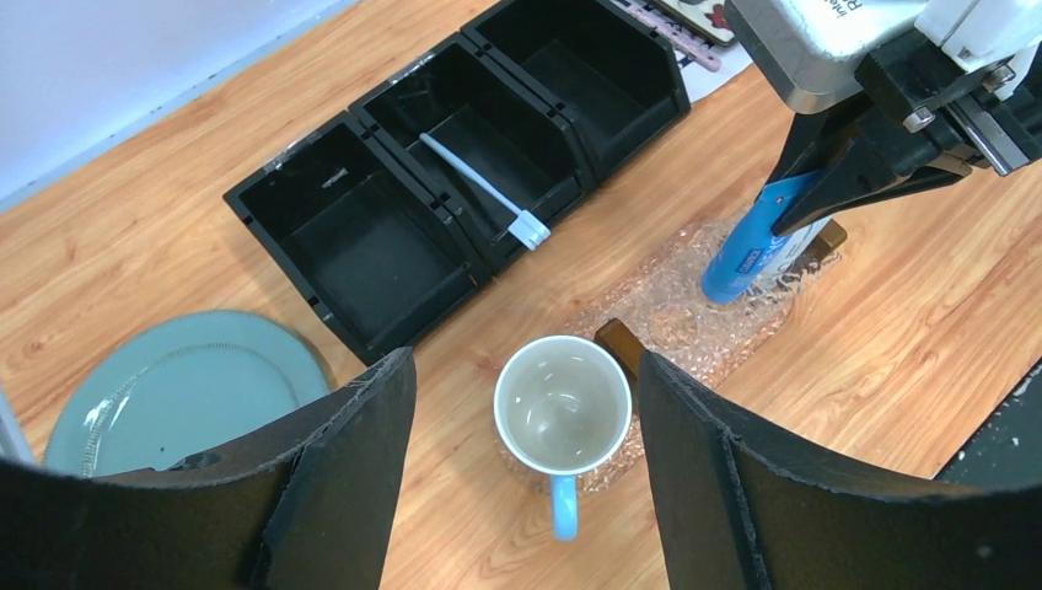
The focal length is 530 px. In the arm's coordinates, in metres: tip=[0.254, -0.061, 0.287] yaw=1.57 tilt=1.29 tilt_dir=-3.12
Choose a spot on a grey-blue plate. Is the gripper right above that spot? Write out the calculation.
Grey-blue plate: at (215, 371)
Going straight down, the gripper lands at: (551, 454)
Error right in the image ≈ -0.274 m
Error up in the image ≈ 0.069 m
Image right, in the arm's axes = (cos(yaw), sin(yaw)) = (cos(1.57), sin(1.57)) = (0.001, 1.000)
Image up, in the arm's axes = (-sin(yaw), cos(yaw)) = (-1.000, 0.001)
Move = error right × image right + error up × image up = -0.274 × (0.001, 1.000) + 0.069 × (-1.000, 0.001) = (-0.069, -0.274) m
Target = tip + move = (0.254, -0.061) + (-0.069, -0.274) = (0.185, -0.335) m
Length of the move = √((-0.069)² + (-0.274)²) = 0.283 m
Lined up (within 0.02 m)? 0.283 ≥ 0.02, so no
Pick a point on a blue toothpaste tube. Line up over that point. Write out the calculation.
Blue toothpaste tube: at (747, 252)
Going straight down, the gripper lands at: (551, 454)
Error right in the image ≈ 0.112 m
Error up in the image ≈ 0.095 m
Image right, in the arm's axes = (cos(yaw), sin(yaw)) = (cos(1.57), sin(1.57)) = (0.001, 1.000)
Image up, in the arm's axes = (-sin(yaw), cos(yaw)) = (-1.000, 0.001)
Move = error right × image right + error up × image up = 0.112 × (0.001, 1.000) + 0.095 × (-1.000, 0.001) = (-0.095, 0.112) m
Target = tip + move = (0.254, -0.061) + (-0.095, 0.112) = (0.159, 0.051) m
Length of the move = √((-0.095)² + 0.112²) = 0.147 m
Lined up already (within 0.02 m)? 0.147 ≥ 0.02, so no
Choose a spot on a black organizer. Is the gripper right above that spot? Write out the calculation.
Black organizer: at (377, 228)
Going straight down, the gripper lands at: (551, 454)
Error right in the image ≈ -0.156 m
Error up in the image ≈ 0.203 m
Image right, in the arm's axes = (cos(yaw), sin(yaw)) = (cos(1.57), sin(1.57)) = (0.001, 1.000)
Image up, in the arm's axes = (-sin(yaw), cos(yaw)) = (-1.000, 0.001)
Move = error right × image right + error up × image up = -0.156 × (0.001, 1.000) + 0.203 × (-1.000, 0.001) = (-0.203, -0.156) m
Target = tip + move = (0.254, -0.061) + (-0.203, -0.156) = (0.051, -0.217) m
Length of the move = √((-0.203)² + (-0.156)²) = 0.256 m
Lined up (within 0.02 m)? 0.256 ≥ 0.02, so no
